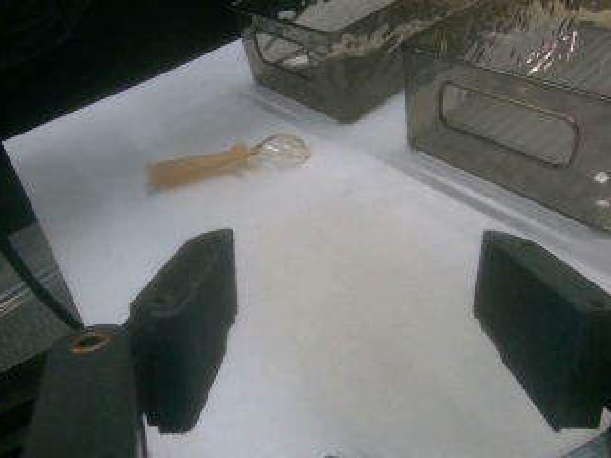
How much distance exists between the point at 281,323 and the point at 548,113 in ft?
0.571

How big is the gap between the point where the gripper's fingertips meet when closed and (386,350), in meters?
0.104

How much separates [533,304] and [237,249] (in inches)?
8.21

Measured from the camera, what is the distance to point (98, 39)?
3.437 ft

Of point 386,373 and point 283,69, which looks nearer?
point 386,373

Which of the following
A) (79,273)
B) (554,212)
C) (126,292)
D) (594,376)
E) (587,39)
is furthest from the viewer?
(587,39)

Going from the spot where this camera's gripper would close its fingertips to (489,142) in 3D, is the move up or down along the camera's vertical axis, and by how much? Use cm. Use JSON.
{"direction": "up", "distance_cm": 5.9}

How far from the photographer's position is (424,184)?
277mm

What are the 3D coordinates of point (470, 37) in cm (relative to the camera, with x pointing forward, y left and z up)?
(29.9, -12.1, 14.0)

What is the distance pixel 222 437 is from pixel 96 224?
20.1cm

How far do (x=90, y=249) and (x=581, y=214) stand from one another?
0.312 meters

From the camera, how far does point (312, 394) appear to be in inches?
7.51

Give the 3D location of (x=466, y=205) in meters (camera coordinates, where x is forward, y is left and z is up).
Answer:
(0.256, -0.101, 0.015)

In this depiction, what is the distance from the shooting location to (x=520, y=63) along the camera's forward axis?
357 mm

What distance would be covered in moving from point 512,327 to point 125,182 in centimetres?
33.0

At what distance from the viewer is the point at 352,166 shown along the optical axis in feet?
0.998

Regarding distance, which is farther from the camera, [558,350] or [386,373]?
[386,373]

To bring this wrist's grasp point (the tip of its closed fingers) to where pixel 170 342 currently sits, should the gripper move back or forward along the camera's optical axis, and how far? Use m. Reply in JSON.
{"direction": "back", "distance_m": 0.045}

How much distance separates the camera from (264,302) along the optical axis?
23.3 cm

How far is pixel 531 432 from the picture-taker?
162mm

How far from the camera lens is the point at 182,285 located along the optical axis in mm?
74

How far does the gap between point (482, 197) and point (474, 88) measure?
68 mm

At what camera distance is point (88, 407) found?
53 millimetres

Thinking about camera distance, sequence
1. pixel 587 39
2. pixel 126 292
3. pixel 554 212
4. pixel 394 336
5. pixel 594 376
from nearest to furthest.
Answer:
pixel 594 376, pixel 394 336, pixel 554 212, pixel 126 292, pixel 587 39

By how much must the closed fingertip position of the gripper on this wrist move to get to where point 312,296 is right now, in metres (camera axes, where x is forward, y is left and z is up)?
(0.117, 0.009, -0.031)

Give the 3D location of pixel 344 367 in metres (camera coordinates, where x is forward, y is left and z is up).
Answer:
(0.197, -0.019, -0.066)

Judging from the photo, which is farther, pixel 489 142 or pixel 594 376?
pixel 489 142
